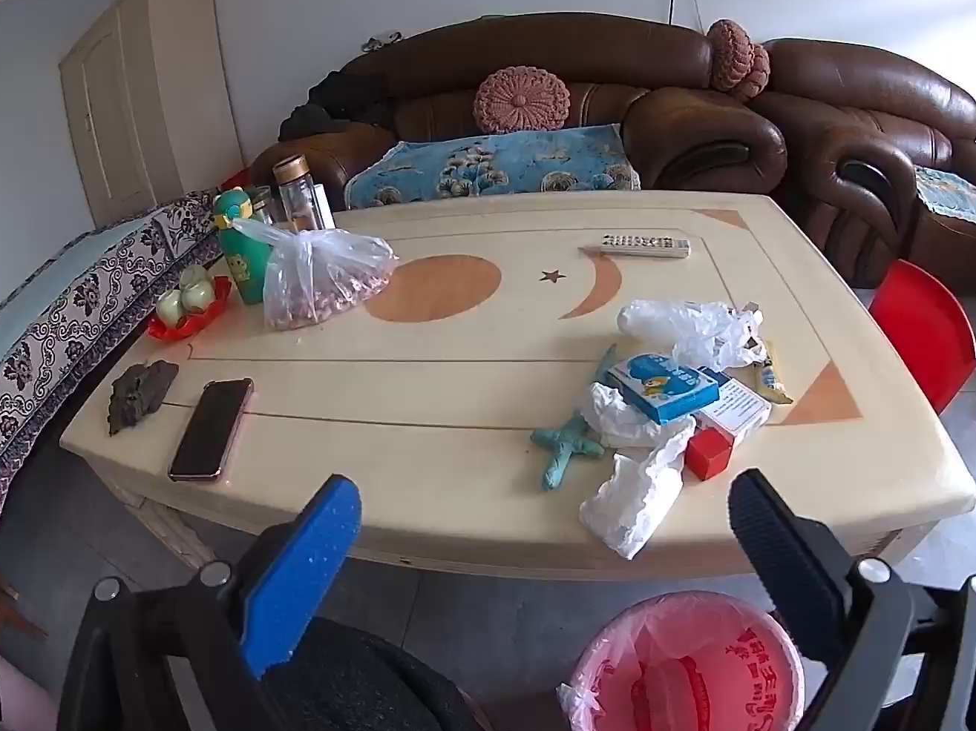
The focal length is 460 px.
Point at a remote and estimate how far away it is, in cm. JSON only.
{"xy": [645, 245], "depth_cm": 68.4}
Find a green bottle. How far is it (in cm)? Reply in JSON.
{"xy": [240, 253], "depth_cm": 61.9}
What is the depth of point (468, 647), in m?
0.661
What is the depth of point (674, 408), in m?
0.365
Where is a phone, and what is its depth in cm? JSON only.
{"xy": [211, 431], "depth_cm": 42.2}
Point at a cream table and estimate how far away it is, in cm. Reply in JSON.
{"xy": [437, 408], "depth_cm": 46.1}
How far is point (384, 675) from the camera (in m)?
0.262
